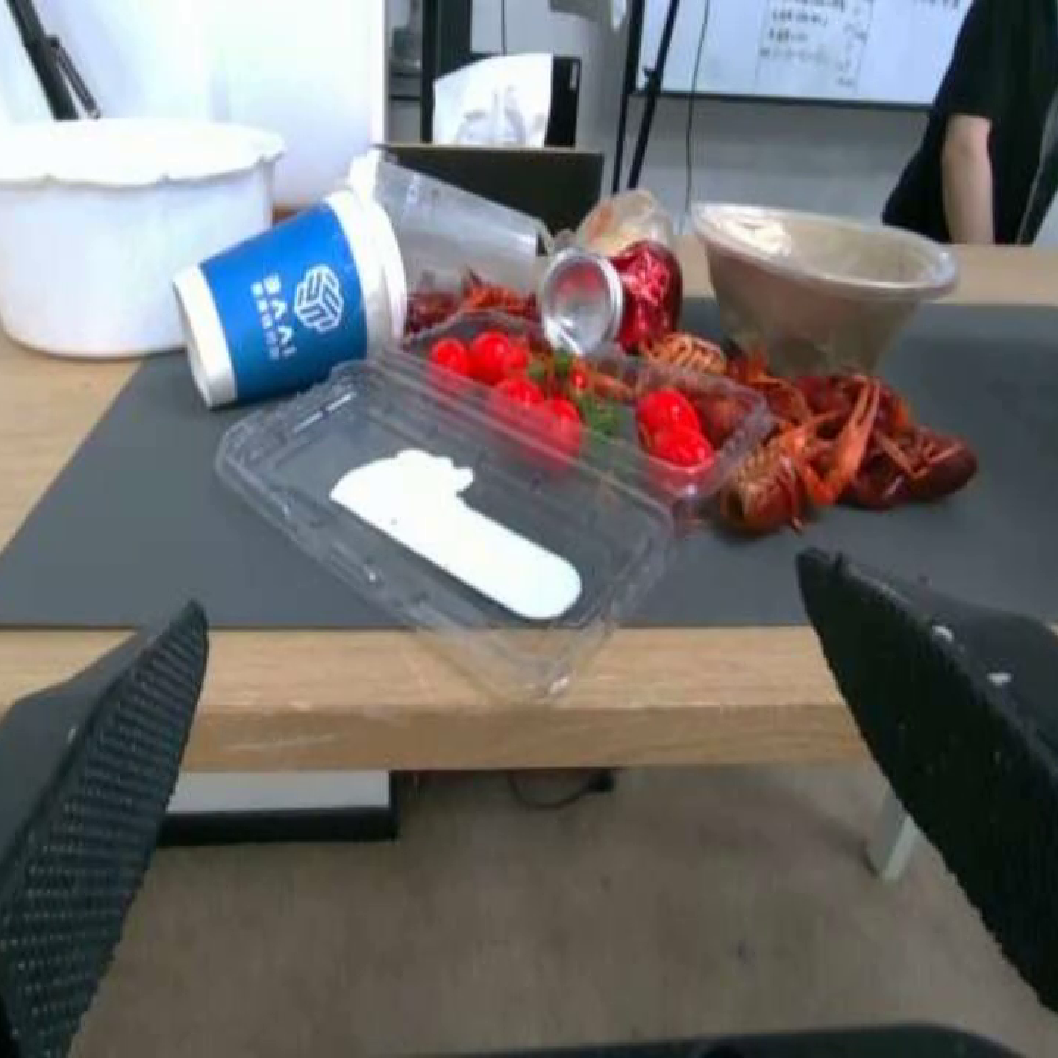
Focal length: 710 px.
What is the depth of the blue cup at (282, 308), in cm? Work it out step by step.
Physical size ≈ 12.4 cm
Edge pixels: (188, 358), (398, 249)
Size in the image = √((398 - 188)² + (358 - 249)²) = 237 px
Depth = focal length · physical size / size in the image = 710 · 12.4 / 237 = 37.1 cm
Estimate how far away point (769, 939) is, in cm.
103.0
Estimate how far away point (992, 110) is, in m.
1.561
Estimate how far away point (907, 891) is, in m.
1.102
